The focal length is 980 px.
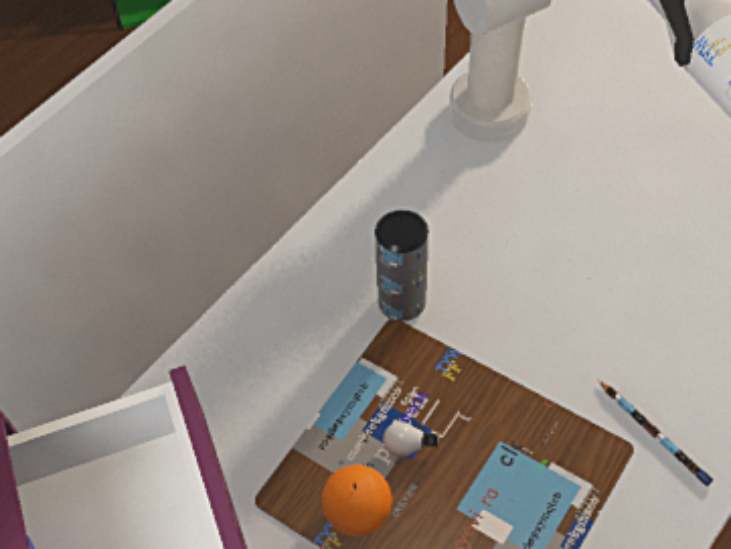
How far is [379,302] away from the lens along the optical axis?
3.477 feet

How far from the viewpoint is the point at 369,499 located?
2.916 ft

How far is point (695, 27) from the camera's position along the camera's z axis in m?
0.78

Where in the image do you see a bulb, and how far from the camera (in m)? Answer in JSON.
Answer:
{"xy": [408, 440], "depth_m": 0.951}

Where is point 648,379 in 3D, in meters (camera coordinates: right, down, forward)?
(0.294, 0.110, 1.018)

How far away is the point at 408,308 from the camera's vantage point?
1.04 m

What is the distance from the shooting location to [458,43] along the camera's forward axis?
8.077ft

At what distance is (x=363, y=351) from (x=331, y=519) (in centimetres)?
21.1

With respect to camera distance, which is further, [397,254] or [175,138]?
[175,138]

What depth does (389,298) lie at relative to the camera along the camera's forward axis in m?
1.03

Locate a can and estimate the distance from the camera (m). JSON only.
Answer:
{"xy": [401, 264], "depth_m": 0.974}

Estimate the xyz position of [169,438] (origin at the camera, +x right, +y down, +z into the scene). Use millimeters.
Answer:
(-146, 122, 720)

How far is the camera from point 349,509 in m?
0.89

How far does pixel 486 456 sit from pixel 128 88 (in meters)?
0.56

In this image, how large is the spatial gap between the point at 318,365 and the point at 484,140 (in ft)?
1.19

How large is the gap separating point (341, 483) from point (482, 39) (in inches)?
20.54

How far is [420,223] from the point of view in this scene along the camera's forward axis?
0.97 metres
